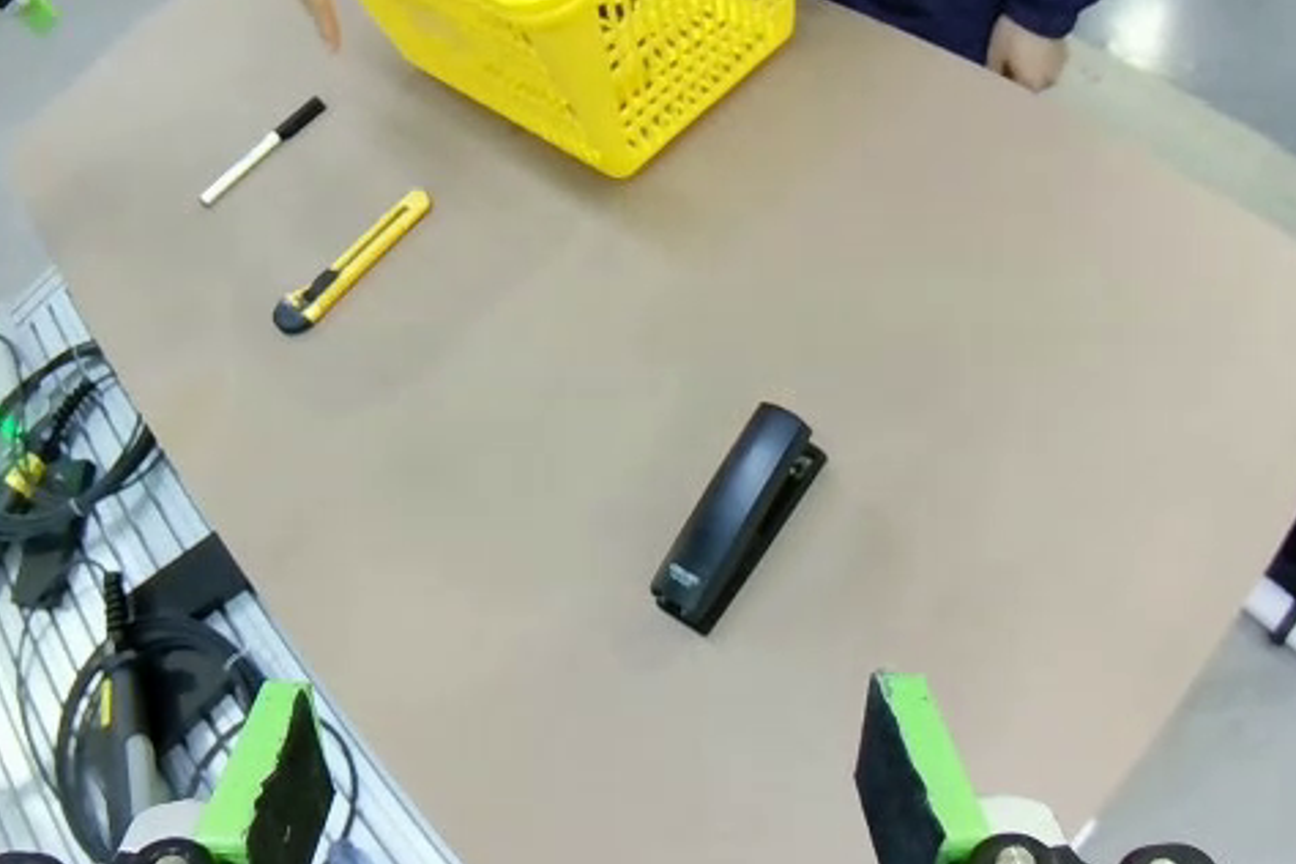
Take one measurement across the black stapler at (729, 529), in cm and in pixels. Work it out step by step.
Actual size ≈ 11.6 cm
Edges: (674, 615), (800, 420)
Apparent size = sqrt((800 - 674)^2 + (615 - 420)^2) = 232 px
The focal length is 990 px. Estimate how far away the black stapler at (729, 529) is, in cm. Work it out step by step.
Distance from the camera = focal length * actual size / apparent size = 990 * 11.6 / 232 = 49.5 cm
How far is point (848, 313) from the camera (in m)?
0.573
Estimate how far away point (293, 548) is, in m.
0.600
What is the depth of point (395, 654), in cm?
54.3
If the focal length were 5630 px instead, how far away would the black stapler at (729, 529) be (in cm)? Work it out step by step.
Distance from the camera = focal length * actual size / apparent size = 5630 * 11.6 / 232 = 281.5 cm
